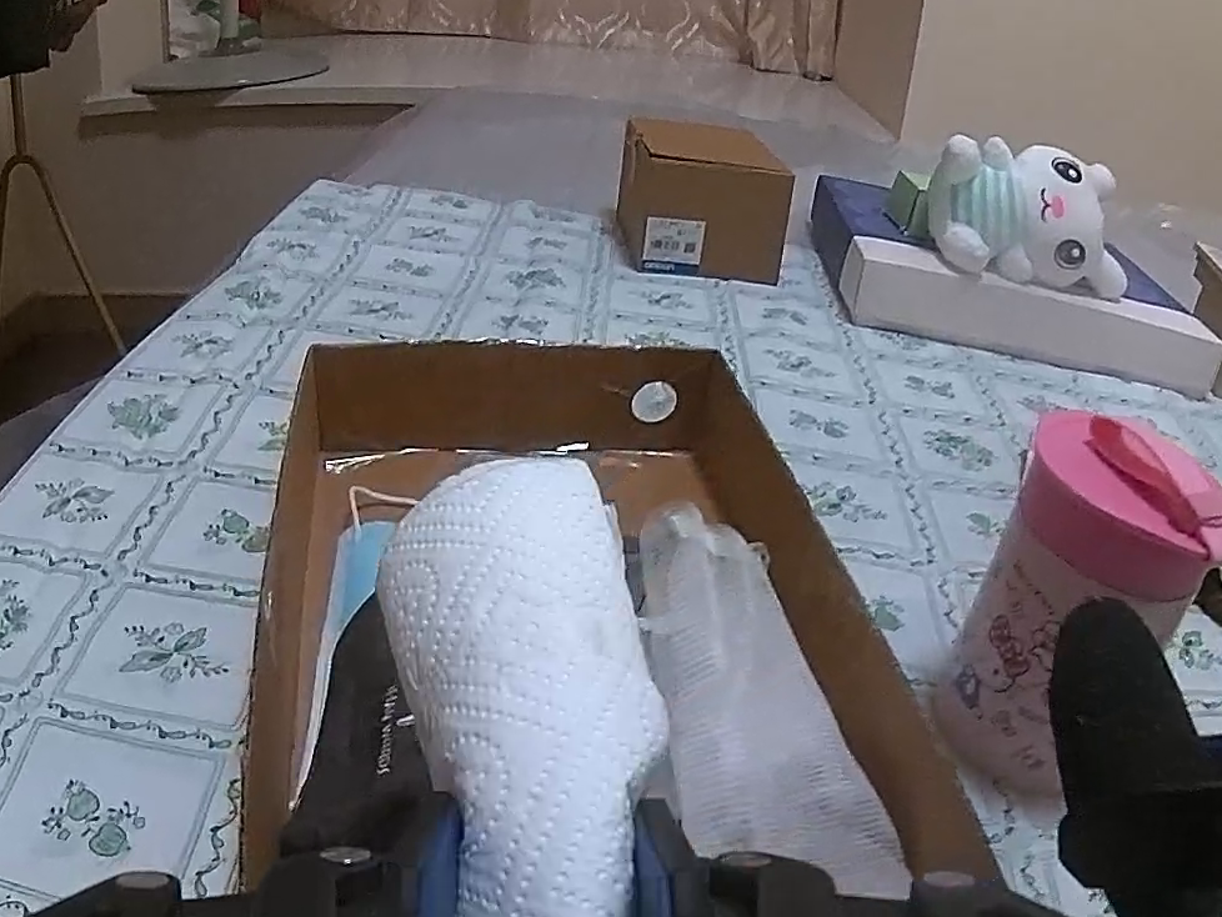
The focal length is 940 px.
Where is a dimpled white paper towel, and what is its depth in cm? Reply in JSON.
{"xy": [509, 615], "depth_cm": 16.7}
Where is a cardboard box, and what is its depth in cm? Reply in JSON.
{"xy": [702, 198], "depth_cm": 70.1}
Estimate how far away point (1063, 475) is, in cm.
29.2
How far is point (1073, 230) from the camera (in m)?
0.636
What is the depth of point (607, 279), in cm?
71.9
